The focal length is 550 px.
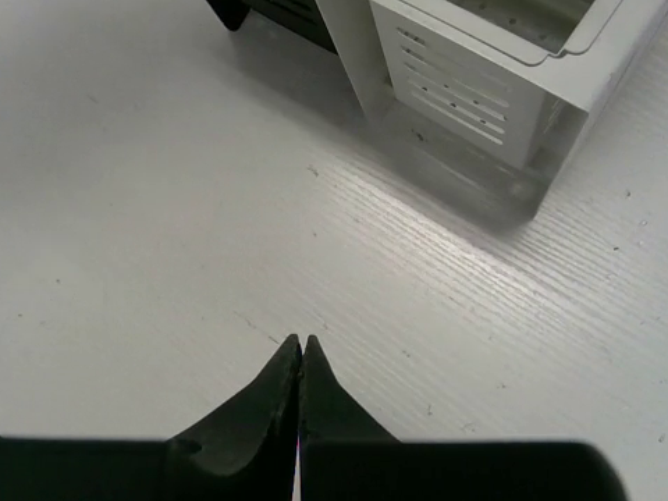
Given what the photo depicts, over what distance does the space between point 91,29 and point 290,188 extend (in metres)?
0.184

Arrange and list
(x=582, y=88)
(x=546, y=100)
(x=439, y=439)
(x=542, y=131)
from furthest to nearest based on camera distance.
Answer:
(x=439, y=439)
(x=542, y=131)
(x=546, y=100)
(x=582, y=88)

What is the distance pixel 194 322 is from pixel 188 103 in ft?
0.444

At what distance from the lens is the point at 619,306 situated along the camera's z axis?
26.8 cm

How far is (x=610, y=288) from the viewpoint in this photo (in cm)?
27.0

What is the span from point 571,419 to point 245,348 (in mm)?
174

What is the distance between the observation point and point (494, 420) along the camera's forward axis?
0.271 metres

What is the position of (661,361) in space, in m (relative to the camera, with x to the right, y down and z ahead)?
(0.157, 0.053, 0.259)

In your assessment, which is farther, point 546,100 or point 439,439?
point 439,439

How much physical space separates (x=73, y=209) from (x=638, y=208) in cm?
32.8

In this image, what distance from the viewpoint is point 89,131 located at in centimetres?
35.4

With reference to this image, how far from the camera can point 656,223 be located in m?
0.271

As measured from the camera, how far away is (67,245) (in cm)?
34.4

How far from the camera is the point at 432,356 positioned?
283 millimetres

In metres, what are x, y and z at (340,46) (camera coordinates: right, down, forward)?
(0.003, -0.088, 0.242)

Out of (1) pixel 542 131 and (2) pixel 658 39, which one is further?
(2) pixel 658 39

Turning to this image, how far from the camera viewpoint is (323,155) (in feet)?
1.038

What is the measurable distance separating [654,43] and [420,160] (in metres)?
0.131

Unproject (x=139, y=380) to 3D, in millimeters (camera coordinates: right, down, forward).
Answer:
(-116, 78, 317)

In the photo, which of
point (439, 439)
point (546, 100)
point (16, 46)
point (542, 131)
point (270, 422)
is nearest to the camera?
point (270, 422)

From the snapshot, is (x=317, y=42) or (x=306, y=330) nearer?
(x=306, y=330)

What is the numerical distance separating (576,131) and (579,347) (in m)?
0.130

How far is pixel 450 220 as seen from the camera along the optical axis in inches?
11.57
